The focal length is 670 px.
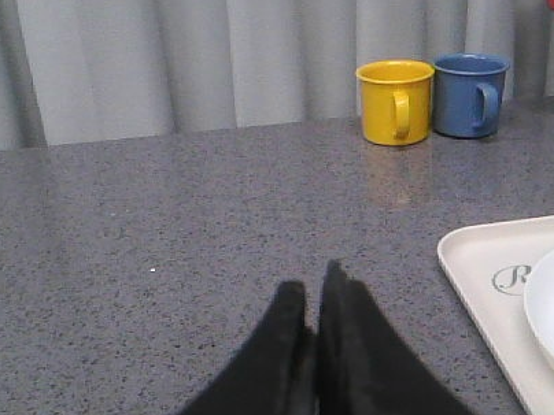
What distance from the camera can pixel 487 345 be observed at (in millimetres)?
364

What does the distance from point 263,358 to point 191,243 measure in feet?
1.396

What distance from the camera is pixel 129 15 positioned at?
670mm

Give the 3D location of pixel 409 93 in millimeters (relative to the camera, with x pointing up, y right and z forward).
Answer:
(107, 124, 619)

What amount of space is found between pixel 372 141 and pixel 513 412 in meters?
0.378

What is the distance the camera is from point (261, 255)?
1.595 feet

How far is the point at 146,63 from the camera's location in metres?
0.695

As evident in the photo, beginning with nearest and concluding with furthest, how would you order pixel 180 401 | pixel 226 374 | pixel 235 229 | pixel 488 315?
1. pixel 226 374
2. pixel 180 401
3. pixel 488 315
4. pixel 235 229

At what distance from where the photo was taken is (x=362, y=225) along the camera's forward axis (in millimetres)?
513

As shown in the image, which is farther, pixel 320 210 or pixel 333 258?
pixel 320 210

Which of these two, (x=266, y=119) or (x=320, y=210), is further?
(x=266, y=119)

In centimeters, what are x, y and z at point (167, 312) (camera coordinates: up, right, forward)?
(-6.6, -6.8, 43.2)

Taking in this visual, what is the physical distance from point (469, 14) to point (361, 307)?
2.196 feet

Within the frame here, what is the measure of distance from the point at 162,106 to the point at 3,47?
0.533 feet

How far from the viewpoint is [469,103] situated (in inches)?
24.86

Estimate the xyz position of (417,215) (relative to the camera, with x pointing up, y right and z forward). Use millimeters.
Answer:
(-7, 110, 519)

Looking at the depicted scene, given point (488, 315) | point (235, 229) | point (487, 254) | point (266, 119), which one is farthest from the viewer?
point (266, 119)

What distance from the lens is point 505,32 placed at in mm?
709

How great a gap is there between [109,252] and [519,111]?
45.9 centimetres

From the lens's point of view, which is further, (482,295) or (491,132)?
(491,132)

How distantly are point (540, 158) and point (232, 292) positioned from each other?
1.067 feet

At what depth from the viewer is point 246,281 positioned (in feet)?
1.497

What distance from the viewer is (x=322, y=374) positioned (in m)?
0.109
